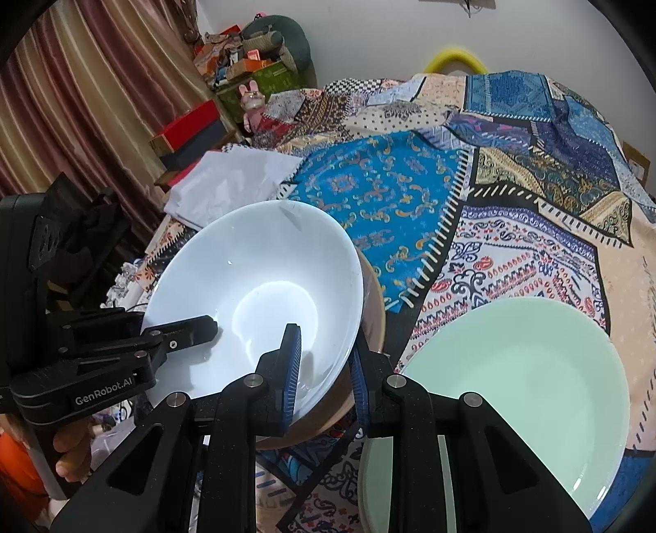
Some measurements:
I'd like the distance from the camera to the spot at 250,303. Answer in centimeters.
17.5 cm.
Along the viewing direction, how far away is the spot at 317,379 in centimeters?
12.1 cm.
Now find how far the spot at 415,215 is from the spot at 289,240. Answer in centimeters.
13.6 cm.
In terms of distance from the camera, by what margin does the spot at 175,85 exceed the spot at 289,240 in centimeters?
90.2 cm.
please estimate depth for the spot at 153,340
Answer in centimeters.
11.3 cm.
